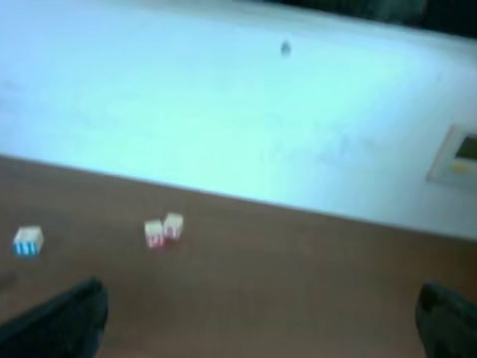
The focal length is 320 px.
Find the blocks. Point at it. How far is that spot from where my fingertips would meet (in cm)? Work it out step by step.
Where the fingertips would meet: pixel (260, 296), depth ≈ 9.5 cm
Blocks: pixel (29, 240), depth ≈ 49.9 cm
Forward = object depth - fingertip depth = 49.9 - 9.5 = 40.4 cm
Right of the fingertips ≈ -36.1 cm
Down from the fingertips ≈ 6.2 cm
Distance = √(forward² + right² + down²) = √(40.4² + (-36.1)² + 6.2²) = 54.5 cm
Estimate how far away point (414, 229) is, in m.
0.730
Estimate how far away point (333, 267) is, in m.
0.590
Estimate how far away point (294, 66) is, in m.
0.563
